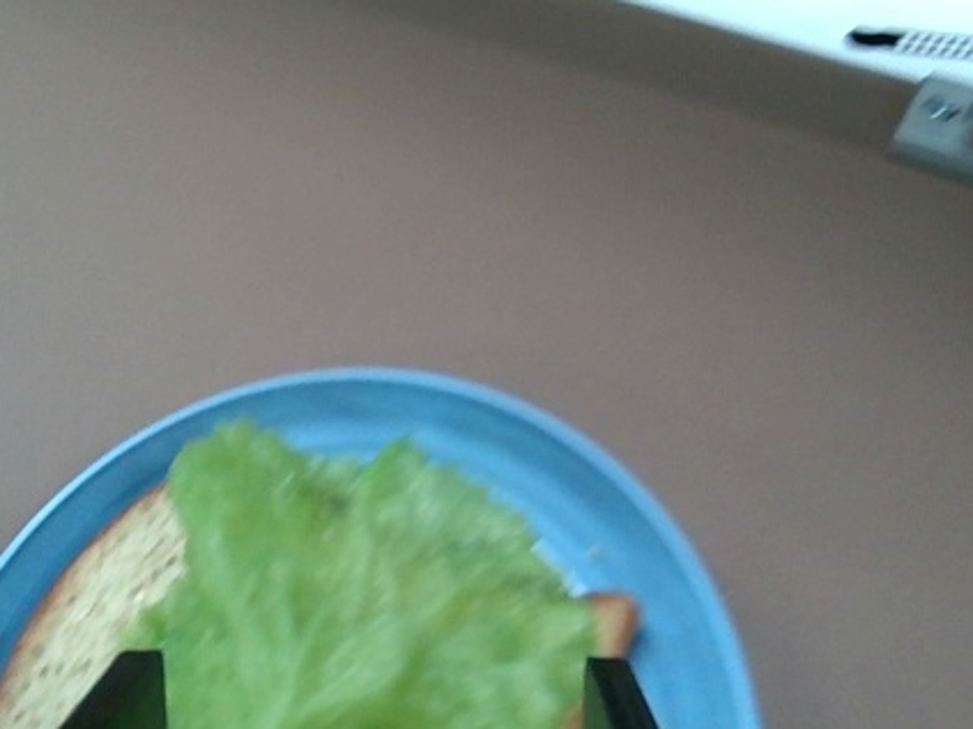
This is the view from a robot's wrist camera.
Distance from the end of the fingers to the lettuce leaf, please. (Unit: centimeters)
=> It measures 2.7 cm.
